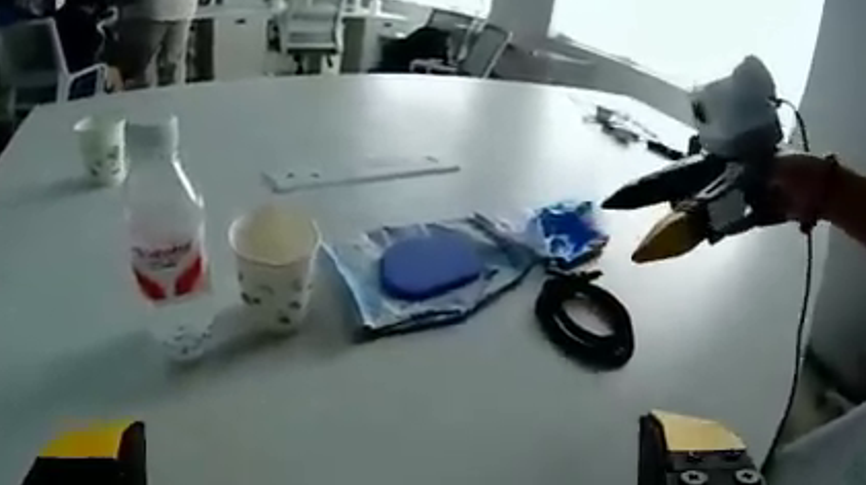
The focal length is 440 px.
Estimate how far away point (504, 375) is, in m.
0.33
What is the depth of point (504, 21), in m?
2.91
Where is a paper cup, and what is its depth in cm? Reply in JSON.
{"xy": [274, 241], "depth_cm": 33.2}
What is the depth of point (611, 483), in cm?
24.3
